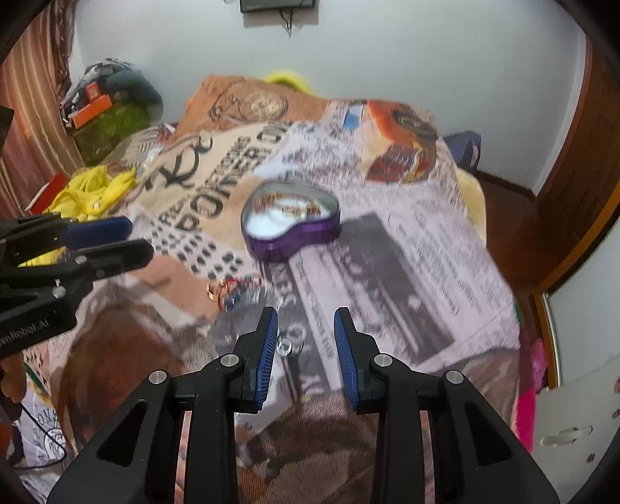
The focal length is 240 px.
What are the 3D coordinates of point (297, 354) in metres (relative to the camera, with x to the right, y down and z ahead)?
(-0.003, 0.073, 0.166)

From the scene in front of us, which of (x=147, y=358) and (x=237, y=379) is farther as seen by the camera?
(x=147, y=358)

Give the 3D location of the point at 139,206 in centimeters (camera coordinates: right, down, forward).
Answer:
(-19.8, -6.0, 24.0)

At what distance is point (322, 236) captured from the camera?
0.770ft

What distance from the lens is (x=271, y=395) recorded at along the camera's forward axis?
0.144 metres

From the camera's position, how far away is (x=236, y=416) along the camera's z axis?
0.128 meters

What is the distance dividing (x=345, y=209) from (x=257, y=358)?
0.735ft

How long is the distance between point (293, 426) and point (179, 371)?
0.306 ft

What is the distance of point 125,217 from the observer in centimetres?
13.9

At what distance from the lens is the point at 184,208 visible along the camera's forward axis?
10.32 inches

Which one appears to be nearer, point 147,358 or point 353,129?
point 147,358

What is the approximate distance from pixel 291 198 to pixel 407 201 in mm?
148

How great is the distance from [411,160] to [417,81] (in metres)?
1.110

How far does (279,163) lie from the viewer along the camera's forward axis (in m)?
0.307

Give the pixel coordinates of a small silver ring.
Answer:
(285, 346)

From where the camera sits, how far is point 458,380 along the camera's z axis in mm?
59

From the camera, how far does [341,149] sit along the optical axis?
363 mm

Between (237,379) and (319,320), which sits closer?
(237,379)
